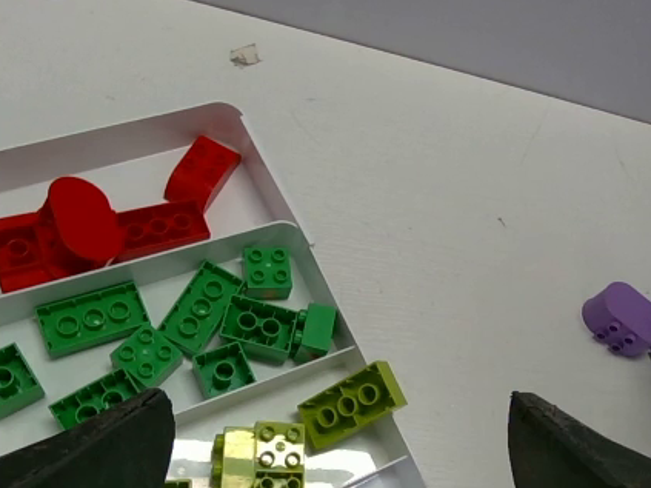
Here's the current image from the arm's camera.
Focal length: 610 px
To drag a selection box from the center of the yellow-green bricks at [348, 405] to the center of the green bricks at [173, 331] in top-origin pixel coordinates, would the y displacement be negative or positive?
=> negative
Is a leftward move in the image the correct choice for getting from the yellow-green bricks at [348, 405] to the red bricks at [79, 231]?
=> yes
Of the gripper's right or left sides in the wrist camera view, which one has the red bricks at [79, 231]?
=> left
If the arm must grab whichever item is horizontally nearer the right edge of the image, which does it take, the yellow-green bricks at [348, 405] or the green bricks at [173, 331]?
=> the yellow-green bricks
